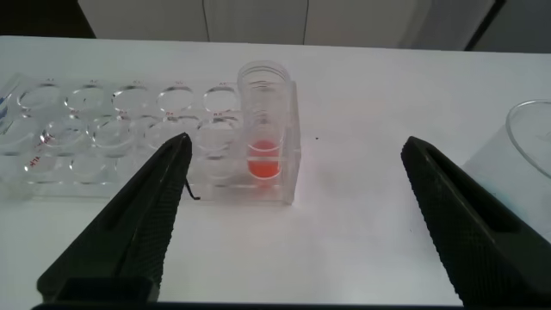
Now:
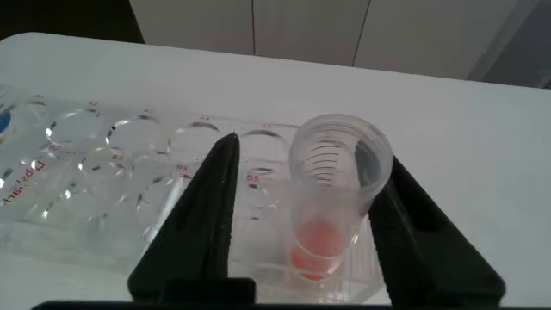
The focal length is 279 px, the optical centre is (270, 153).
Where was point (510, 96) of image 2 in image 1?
[399, 57]
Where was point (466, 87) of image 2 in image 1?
[369, 54]
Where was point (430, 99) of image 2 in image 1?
[342, 65]
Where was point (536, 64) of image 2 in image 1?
[446, 34]
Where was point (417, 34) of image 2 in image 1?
[349, 15]
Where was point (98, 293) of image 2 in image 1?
hidden
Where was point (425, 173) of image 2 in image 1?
[338, 116]
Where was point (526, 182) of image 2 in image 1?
[405, 115]
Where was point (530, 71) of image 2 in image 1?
[443, 41]
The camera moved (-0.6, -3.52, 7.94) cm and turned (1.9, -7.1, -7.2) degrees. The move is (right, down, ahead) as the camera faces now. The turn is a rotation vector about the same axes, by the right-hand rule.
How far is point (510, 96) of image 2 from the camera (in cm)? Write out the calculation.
In image 1: (399, 57)
Lens distortion: small
With the camera's turn undone = (399, 57) rotated by (-1.9, 7.1, 7.2) degrees = (454, 81)
Disparity in x = 454 - 510 = -56 px
Pixels from centre = 454 - 270 = 184 px
Depth = (focal length * move right - pixels from centre * move ahead) / disparity = (279 * (-0.6) - 184 * 7.94) / (-56) = (-167.4 - 1460.96) / (-56) = -1628.36 / (-56) = 29.1 cm
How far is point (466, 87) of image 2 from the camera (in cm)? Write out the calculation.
In image 1: (369, 54)
Lens distortion: small
With the camera's turn undone = (369, 54) rotated by (-1.9, 7.1, 7.2) degrees = (420, 75)
Disparity in x = 420 - 466 = -46 px
Pixels from centre = 420 - 270 = 150 px
Depth = (focal length * move right - pixels from centre * move ahead) / disparity = (279 * (-0.6) - 150 * 7.94) / (-46) = (-167.4 - 1191) / (-46) = -1358.4 / (-46) = 29.5 cm
